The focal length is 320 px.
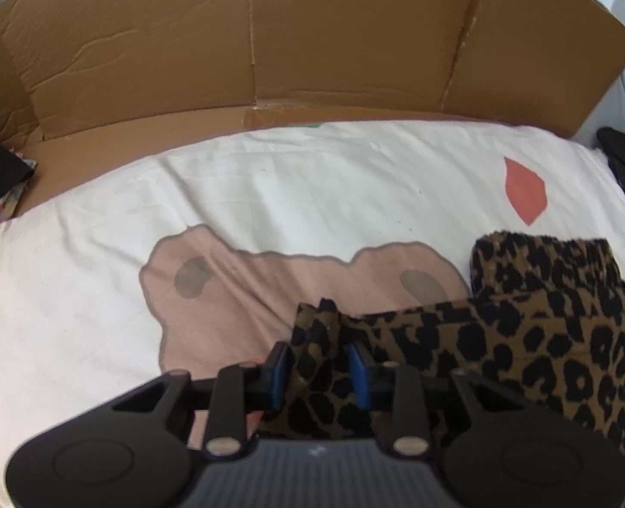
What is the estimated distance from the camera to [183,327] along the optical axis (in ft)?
0.509

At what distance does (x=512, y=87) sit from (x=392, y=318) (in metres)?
0.328

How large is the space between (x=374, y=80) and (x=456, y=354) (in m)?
0.281

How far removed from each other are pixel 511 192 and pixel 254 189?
0.216 m

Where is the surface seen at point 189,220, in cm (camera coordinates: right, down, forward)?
(-7.7, -2.2, 19.0)

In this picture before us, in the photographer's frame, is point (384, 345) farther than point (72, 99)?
No

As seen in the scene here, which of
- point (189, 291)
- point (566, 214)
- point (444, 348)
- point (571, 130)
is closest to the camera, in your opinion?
point (444, 348)

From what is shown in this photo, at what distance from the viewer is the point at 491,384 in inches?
3.05

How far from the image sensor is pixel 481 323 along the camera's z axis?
137 millimetres

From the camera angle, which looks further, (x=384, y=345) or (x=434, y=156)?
(x=434, y=156)

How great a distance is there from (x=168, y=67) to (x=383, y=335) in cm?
30.8

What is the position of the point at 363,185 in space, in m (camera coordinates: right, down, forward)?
(0.036, -0.049, 0.220)

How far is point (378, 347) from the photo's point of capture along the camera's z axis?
0.469ft

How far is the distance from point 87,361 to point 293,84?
0.297 meters

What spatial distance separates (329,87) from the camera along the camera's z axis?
0.980 feet

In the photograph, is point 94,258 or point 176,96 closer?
point 94,258

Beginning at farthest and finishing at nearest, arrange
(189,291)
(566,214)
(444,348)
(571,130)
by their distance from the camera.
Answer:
1. (571,130)
2. (566,214)
3. (189,291)
4. (444,348)

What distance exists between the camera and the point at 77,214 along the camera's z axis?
190 mm

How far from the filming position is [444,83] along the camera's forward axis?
299mm

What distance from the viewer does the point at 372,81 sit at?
0.969ft

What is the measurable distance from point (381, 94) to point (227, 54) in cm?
16.4

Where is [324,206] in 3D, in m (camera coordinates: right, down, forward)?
(0.007, -0.031, 0.206)

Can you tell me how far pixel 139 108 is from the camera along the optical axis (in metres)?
0.286
